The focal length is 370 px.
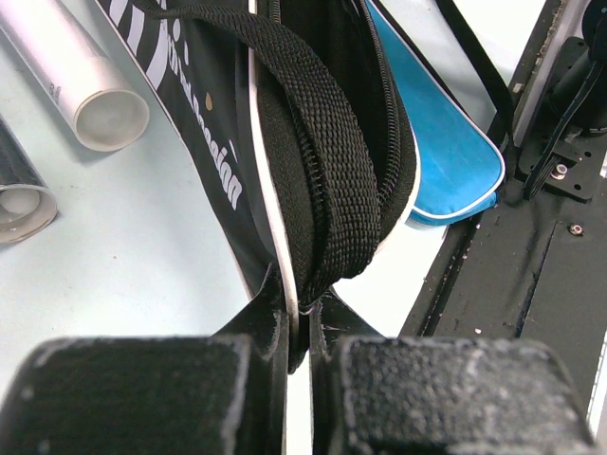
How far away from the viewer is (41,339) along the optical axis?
0.288 m

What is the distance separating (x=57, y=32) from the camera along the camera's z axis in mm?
327

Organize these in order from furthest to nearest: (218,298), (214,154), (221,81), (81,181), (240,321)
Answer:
(81,181) > (218,298) > (214,154) > (221,81) > (240,321)

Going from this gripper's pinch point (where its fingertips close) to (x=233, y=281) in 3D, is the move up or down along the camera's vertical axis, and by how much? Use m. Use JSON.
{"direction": "down", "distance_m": 0.024}

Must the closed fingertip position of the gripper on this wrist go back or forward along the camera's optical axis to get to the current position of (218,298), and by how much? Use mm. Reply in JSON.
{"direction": "forward", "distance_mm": 153}

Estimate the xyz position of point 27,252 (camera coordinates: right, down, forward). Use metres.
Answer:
(-0.239, 0.019, 0.314)

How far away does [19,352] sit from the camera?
28.4 centimetres

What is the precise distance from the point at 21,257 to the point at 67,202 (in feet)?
0.193

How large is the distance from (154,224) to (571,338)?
0.357 meters

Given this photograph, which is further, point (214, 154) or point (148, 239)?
point (148, 239)

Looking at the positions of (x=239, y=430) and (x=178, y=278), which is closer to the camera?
(x=239, y=430)

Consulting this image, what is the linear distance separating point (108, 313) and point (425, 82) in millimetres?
358

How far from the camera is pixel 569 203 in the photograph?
334 mm

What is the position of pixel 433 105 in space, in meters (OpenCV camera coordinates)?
(0.123, -0.121, 0.357)

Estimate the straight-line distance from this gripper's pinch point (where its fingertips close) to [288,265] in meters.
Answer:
0.052

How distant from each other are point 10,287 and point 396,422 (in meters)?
0.372

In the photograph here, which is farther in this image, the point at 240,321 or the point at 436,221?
the point at 436,221

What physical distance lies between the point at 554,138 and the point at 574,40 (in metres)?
0.165

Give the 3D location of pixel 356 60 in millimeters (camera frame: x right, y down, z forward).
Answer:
(18, -62, 135)

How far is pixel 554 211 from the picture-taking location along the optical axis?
0.331 meters

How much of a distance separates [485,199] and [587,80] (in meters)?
0.128

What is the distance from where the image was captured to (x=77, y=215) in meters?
0.328

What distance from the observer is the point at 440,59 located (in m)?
0.405

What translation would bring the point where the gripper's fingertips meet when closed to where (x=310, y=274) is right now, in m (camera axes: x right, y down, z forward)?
(0.003, -0.006, -0.048)

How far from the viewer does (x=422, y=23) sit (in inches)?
16.72

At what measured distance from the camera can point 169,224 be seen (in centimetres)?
32.6

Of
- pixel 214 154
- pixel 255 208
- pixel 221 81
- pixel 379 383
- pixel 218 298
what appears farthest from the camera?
pixel 218 298
